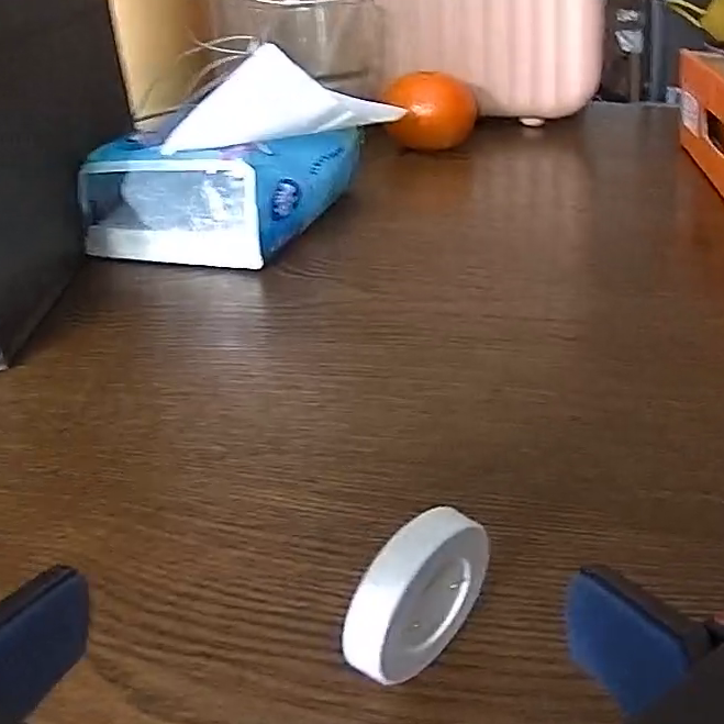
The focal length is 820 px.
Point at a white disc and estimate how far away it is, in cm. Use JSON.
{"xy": [415, 594], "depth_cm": 16.2}
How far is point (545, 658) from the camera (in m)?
0.179
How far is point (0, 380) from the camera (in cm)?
31.1
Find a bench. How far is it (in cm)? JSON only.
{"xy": [556, 345], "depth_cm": 30.7}
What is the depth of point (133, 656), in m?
0.189
